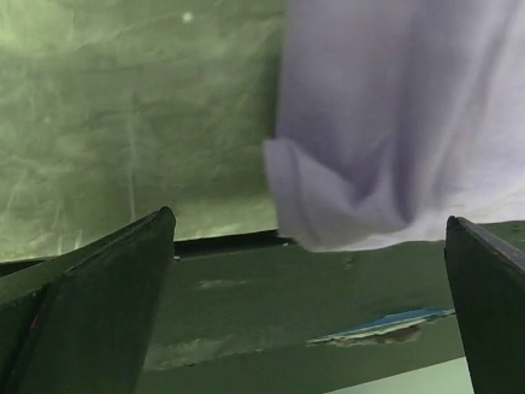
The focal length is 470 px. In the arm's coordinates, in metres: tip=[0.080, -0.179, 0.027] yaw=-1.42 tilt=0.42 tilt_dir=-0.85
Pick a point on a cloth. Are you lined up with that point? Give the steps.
Cloth: pixel (495, 57)
Where the gripper would land: (303, 213)
Gap right in the image ≈ 0.071 m
Gap up in the image ≈ 0.040 m
Image right, in the arm's axes = (cos(yaw), sin(yaw)) = (cos(-1.42), sin(-1.42)) = (0.150, -0.989)
Image up, in the arm's axes = (-sin(yaw), cos(yaw)) = (0.989, 0.150)
Move = gap right × image right + gap up × image up = 0.071 × (0.150, -0.989) + 0.040 × (0.989, 0.150) = (0.050, -0.064) m
Goal = tip + move = (0.080, -0.179) + (0.050, -0.064) = (0.130, -0.243) m
Distance to move = √(0.050² + (-0.064)²) = 0.081 m
Lined up (within 0.02 m)? 0.081 ≥ 0.02, so no
